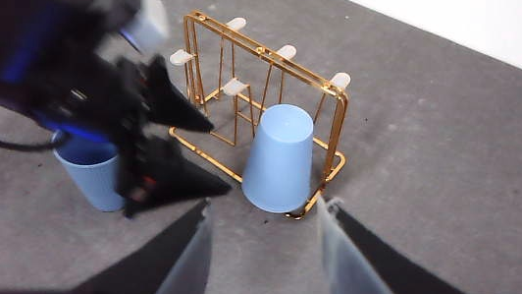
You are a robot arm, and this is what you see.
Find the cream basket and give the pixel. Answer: Cream basket not found
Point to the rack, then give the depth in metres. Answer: (212, 23), 0.52 meters
